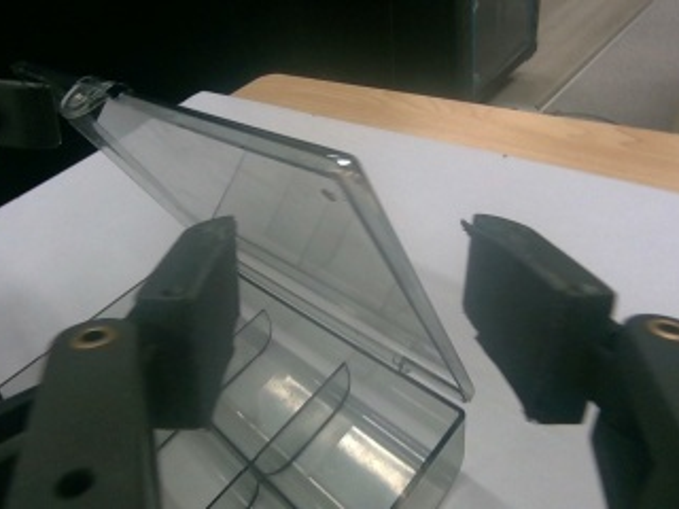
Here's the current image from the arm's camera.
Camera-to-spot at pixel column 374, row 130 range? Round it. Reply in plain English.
The camera is separated from the spot at pixel column 374, row 130 by 0.42 m.
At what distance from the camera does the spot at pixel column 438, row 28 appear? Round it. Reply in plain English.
The spot at pixel column 438, row 28 lies at roughly 1.35 m from the camera.
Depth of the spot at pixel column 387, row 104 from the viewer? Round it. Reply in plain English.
In camera coordinates, the spot at pixel column 387, row 104 has a depth of 0.49 m.
